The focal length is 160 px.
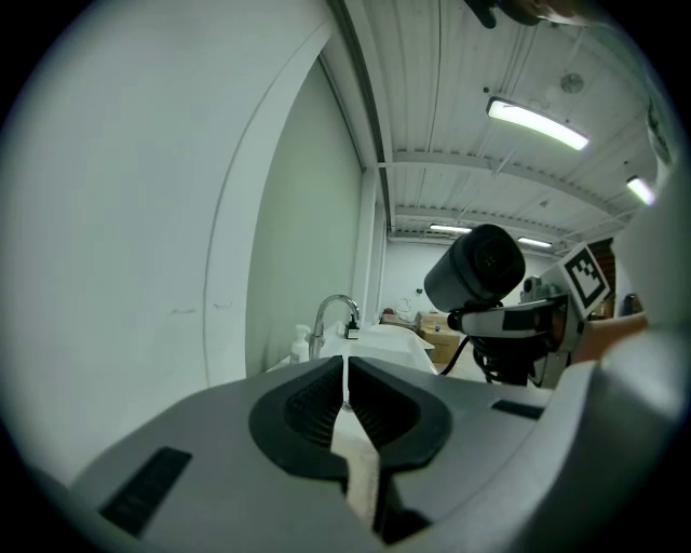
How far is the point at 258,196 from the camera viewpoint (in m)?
0.32

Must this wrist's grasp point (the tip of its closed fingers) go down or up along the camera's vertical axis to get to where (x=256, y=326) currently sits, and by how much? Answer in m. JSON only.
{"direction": "down", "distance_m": 0.129}

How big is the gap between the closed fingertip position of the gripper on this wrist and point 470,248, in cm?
12.0

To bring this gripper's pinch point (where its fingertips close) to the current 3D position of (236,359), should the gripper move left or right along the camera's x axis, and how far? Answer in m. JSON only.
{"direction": "left", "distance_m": 0.240}

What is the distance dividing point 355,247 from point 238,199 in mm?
1727

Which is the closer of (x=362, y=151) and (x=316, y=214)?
(x=316, y=214)

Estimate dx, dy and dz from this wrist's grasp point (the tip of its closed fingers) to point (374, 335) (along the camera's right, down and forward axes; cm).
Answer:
(17.4, 31.7, 86.6)

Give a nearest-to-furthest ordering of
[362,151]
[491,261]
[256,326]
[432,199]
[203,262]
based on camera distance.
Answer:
[491,261] < [203,262] < [256,326] < [362,151] < [432,199]

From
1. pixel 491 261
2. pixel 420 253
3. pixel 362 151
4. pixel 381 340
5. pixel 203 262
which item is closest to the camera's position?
pixel 491 261

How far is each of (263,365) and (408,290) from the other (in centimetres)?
438.6

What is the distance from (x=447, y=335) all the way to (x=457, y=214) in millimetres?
2709

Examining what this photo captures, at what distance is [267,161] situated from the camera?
31.5 cm

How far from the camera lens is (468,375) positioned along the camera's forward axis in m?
1.76

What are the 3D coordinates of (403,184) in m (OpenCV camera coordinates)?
(1.078, -1.711, 2.690)

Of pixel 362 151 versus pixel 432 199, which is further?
pixel 432 199

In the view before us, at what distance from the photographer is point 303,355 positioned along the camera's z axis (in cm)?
40.8

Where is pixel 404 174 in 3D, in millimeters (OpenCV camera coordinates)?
(1005, -1731, 2411)

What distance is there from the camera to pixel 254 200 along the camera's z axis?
1.001 feet

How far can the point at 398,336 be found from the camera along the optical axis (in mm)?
984

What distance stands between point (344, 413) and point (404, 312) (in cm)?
425.6

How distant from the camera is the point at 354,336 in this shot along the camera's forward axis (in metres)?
0.89

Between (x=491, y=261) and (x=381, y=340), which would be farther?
(x=381, y=340)

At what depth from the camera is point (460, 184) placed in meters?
2.30

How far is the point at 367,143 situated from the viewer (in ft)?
5.05

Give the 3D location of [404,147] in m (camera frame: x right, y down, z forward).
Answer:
(0.827, -1.802, 1.849)

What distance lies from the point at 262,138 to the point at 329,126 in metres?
1.01

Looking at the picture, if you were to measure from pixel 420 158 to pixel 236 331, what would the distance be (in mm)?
2681
